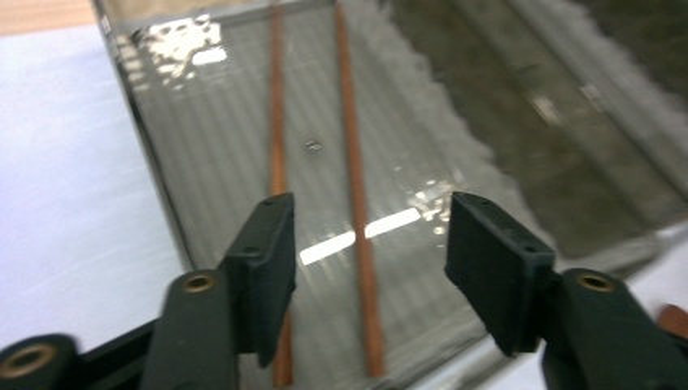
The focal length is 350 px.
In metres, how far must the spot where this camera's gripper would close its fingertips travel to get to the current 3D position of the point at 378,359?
0.080

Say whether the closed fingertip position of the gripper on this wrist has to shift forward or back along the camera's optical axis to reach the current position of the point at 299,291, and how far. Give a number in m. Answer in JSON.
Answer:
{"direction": "forward", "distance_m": 0.060}

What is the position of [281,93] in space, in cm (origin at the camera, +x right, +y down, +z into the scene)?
(-4.0, -6.6, 22.6)

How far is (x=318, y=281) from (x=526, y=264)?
12.2 cm

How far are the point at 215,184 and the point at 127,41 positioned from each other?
120 millimetres

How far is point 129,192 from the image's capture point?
0.608 feet

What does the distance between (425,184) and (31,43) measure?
0.850ft

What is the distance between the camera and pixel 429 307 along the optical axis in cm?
17.9

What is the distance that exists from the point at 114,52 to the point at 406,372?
0.817ft

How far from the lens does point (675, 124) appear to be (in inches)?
10.07

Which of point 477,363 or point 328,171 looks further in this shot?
point 328,171

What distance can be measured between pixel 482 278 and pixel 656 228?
21.9cm

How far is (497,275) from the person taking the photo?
0.078 m

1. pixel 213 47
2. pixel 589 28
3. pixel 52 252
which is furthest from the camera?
pixel 589 28

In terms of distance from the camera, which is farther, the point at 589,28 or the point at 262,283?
the point at 589,28

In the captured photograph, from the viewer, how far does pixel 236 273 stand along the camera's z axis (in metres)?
0.071

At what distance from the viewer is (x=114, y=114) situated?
204 mm

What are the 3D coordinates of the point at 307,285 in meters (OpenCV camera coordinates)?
(-0.018, 0.044, 0.175)

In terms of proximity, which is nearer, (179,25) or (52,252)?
(52,252)

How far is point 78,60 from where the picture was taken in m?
0.217

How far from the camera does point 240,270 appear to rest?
0.231ft

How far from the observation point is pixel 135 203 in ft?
0.602

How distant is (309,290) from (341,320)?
0.071 feet

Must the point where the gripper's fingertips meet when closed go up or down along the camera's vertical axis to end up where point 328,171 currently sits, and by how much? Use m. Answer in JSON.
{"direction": "up", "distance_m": 0.021}

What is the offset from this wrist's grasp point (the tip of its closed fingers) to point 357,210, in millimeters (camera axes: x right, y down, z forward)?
(-2, 1, 80)

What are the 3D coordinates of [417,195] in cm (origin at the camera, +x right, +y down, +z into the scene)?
(4.3, 0.0, 20.7)

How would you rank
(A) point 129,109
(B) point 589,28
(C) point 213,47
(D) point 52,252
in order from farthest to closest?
(B) point 589,28
(C) point 213,47
(A) point 129,109
(D) point 52,252
